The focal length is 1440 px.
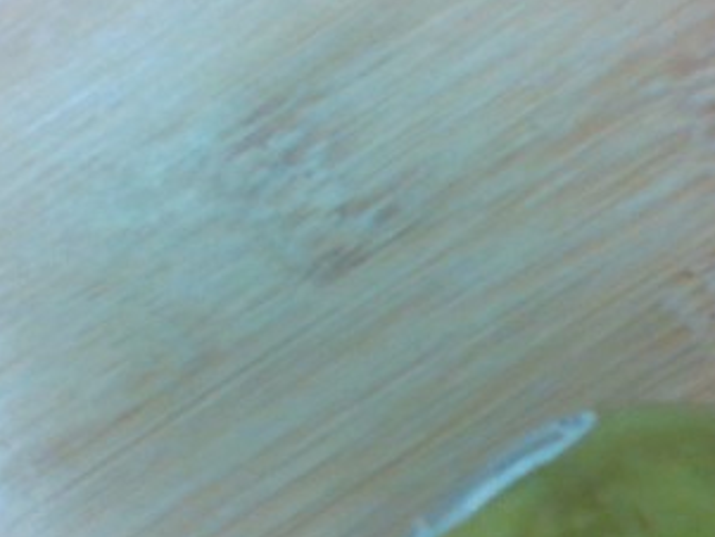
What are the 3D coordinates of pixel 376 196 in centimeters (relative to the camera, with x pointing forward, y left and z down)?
(15.1, -0.2, -0.8)

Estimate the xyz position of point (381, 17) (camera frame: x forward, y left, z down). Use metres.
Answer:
(0.150, -0.002, -0.026)

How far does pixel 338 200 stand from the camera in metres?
0.151

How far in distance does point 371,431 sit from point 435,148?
3.1cm

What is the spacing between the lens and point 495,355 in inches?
6.03

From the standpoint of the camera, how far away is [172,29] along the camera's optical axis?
0.491ft

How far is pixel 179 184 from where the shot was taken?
5.95 inches

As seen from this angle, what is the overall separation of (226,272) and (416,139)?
0.024 m

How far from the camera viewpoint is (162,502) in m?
0.154

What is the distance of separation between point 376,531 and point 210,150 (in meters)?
0.044

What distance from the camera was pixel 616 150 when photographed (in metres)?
0.152

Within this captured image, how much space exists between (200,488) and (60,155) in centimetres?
3.8

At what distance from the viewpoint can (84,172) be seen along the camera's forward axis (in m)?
0.151

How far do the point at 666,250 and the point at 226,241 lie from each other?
1.82 inches

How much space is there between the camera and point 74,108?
15.0cm

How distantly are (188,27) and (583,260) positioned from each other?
48 mm

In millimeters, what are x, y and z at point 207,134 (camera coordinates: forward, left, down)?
(151, 16, -14)

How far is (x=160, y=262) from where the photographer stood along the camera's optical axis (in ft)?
0.498
